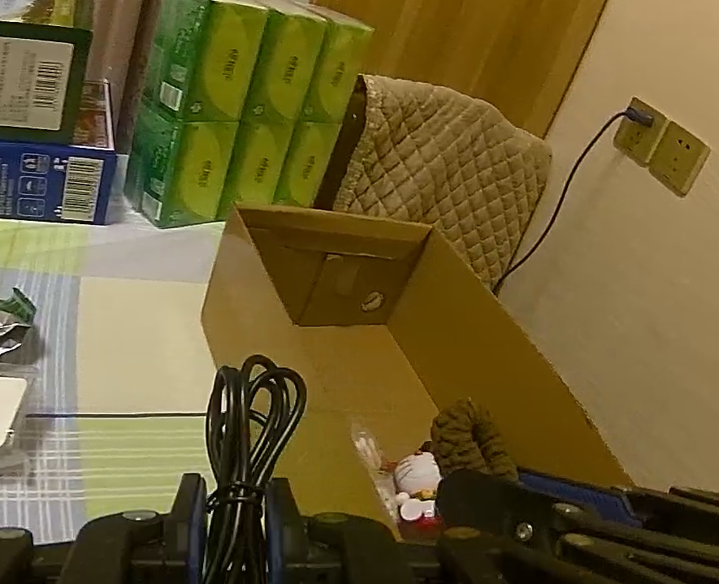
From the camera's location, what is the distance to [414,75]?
0.872 m

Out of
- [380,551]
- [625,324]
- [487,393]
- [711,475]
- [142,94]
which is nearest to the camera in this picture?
[380,551]

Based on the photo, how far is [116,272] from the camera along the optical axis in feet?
1.838

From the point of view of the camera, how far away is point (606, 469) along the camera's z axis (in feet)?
1.332

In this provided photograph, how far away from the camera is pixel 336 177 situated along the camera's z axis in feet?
2.784

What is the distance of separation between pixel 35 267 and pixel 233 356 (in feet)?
0.731

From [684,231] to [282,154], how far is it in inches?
23.40

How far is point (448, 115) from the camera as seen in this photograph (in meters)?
0.886

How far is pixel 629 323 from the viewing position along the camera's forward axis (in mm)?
896

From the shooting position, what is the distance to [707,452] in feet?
2.466

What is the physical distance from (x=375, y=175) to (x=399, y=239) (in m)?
0.317

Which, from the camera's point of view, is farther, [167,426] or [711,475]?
[711,475]

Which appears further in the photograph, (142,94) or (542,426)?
(142,94)

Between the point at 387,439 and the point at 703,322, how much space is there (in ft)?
1.824

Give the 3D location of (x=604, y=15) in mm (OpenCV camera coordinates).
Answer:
(447, -481, 923)

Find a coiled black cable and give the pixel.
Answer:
(252, 430)

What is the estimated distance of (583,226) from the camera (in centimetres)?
98.1

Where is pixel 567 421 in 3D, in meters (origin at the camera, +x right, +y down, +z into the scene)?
(0.164, 0.096, 0.443)
